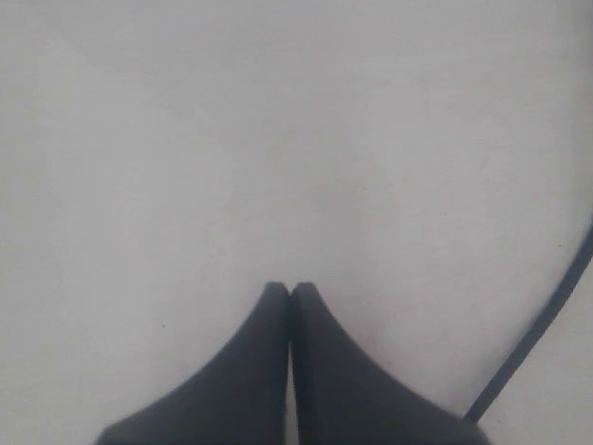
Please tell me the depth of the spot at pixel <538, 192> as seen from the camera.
That's 0.277 metres.
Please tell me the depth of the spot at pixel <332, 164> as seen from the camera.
That's 0.290 metres.
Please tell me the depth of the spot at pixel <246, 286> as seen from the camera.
That's 0.274 metres.
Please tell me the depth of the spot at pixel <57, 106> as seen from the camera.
That's 0.309 metres.
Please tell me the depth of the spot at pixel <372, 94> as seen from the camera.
That's 0.300 metres.
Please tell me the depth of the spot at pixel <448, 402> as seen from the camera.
That's 0.254 metres.
